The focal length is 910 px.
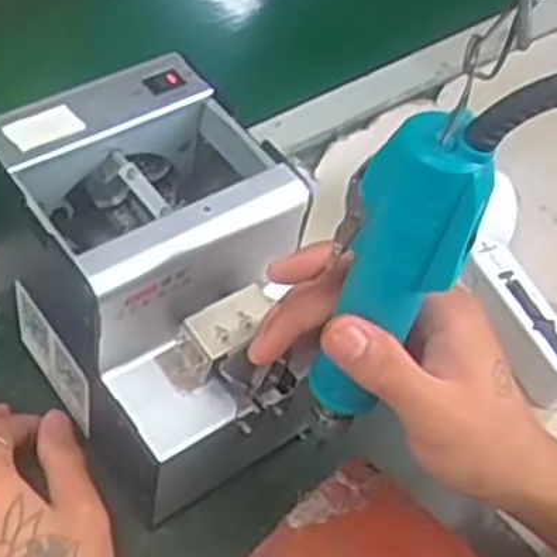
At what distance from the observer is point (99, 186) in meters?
0.494

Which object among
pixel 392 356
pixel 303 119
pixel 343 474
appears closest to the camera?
pixel 392 356

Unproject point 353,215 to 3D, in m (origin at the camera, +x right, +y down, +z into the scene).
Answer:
(0.029, -0.025, 0.361)

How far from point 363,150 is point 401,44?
0.903 m

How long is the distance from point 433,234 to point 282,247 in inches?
5.64

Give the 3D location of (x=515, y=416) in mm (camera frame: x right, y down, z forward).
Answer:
(105, 61, 414)

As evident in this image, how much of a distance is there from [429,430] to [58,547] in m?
0.172

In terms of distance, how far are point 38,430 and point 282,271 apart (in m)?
0.162

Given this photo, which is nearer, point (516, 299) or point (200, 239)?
point (200, 239)

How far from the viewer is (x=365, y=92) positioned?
2.347 feet

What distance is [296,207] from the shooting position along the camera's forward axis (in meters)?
0.453

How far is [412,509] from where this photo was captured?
470mm

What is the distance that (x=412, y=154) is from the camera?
1.076 feet

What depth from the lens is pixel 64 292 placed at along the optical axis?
42.7cm

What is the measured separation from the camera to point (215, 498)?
49.9 cm

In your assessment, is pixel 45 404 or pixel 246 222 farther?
pixel 45 404

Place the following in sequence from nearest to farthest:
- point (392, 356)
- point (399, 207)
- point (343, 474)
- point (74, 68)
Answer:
point (399, 207), point (392, 356), point (343, 474), point (74, 68)

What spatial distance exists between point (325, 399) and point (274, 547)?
3.01 inches

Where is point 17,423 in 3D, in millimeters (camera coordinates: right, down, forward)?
(-136, 76, 469)

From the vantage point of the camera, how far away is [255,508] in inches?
19.71

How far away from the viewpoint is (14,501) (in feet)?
1.337

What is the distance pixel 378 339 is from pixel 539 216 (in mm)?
323

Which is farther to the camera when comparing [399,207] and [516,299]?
[516,299]
